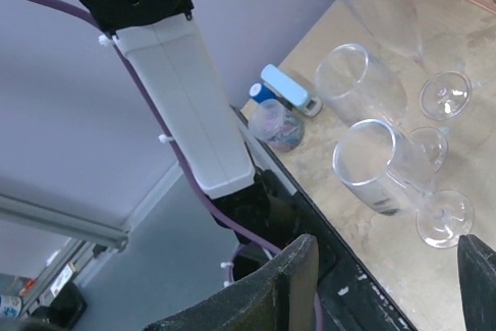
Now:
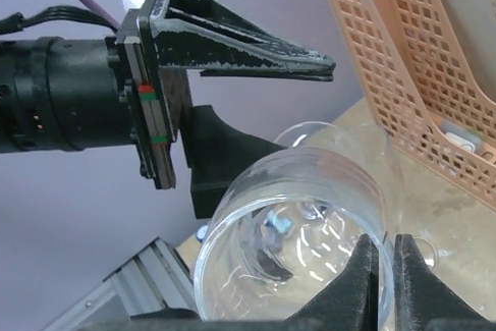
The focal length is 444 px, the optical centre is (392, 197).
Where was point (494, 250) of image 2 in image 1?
out of view
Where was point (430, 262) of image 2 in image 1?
[461, 93]
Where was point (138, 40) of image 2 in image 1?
moved
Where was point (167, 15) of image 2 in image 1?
out of view
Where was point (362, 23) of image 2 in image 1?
out of view
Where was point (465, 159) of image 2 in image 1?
out of view
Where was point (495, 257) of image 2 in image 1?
out of view
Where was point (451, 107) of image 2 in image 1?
out of view
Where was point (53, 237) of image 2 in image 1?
[138, 108]
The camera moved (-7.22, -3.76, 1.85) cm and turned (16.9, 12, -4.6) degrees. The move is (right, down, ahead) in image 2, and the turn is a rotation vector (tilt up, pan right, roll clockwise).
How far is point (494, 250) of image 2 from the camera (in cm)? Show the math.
In image 1: out of view, so can't triangulate
Depth ≈ 53.1 cm
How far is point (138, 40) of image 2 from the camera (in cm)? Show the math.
In image 1: it moved, so can't triangulate
Depth ≈ 19.0 cm
